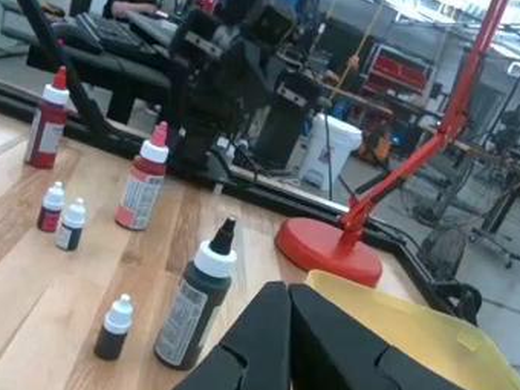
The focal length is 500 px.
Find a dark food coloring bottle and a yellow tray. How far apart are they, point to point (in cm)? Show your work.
Dark food coloring bottle: pixel (204, 283), depth: about 33.7 cm
Yellow tray: pixel (436, 337), depth: about 47.2 cm
Difference in the image plane: about 22.4 cm
Depth difference = 47.2 - 33.7 = 13.5 cm
Total distance = sqrt(difference in the image plane^2 + depth difference^2) = sqrt(22.4^2 + 13.5^2) = 26.2 cm
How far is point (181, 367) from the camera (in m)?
0.36
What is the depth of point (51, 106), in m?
0.56
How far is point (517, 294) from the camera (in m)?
3.82
